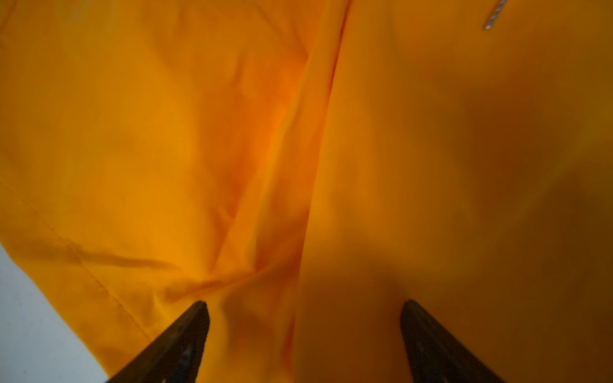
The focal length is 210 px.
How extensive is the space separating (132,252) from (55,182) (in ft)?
0.194

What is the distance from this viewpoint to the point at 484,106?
0.109 metres

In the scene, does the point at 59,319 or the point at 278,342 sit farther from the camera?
the point at 59,319

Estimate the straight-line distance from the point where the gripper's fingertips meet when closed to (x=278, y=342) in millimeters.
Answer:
28

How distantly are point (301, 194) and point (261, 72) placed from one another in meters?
0.067

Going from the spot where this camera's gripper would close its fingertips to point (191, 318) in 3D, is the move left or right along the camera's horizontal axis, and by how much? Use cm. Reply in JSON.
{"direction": "left", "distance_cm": 4.2}

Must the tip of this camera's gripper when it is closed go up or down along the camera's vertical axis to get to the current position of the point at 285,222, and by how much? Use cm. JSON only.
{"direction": "up", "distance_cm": 3.4}

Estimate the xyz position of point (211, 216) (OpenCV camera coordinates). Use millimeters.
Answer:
(-50, 14, 116)

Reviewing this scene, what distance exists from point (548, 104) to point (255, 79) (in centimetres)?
14.5

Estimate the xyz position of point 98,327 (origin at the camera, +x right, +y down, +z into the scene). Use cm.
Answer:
(-11.5, 7.2, 11.9)

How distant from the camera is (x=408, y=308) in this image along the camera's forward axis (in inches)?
3.49

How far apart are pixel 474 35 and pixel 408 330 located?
13.7 cm

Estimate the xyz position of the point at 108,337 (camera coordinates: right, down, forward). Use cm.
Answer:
(-10.9, 7.7, 11.8)

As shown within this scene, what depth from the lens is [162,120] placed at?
12.1 cm

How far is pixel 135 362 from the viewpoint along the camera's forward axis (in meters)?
0.062

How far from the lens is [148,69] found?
12.2cm

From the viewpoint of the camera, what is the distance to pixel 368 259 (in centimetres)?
10.5

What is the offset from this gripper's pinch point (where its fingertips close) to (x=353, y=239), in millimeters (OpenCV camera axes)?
(25, -27, 11)

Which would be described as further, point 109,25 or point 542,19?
point 109,25

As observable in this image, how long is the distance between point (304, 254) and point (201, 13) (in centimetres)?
13.6

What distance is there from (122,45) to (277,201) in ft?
0.409

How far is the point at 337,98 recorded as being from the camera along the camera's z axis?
0.357ft

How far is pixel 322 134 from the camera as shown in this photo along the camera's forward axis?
0.113 meters

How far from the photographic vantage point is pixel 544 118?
0.334 feet
